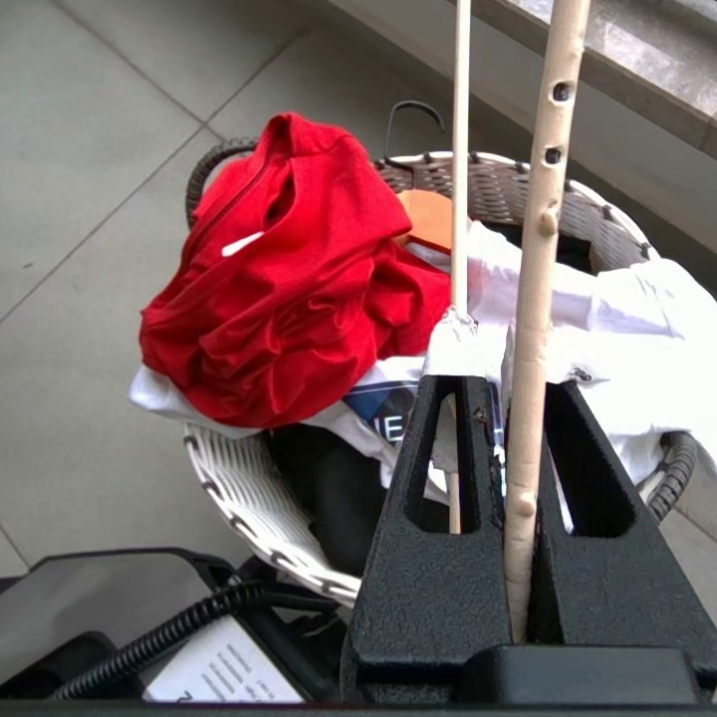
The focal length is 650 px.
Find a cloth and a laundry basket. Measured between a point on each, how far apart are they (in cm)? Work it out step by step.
Cloth: pixel (299, 300), depth ≈ 40.2 cm
Laundry basket: pixel (268, 519), depth ≈ 49.0 cm
Difference across the image ≈ 16.3 cm
Depth difference = 49.0 − 40.2 = 8.8 cm
Distance = √(difference across the image² + depth difference²) = √(16.3² + 8.8²) = 18.5 cm
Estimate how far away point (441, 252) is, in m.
0.488
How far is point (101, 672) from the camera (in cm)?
50.6
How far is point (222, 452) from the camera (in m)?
0.508
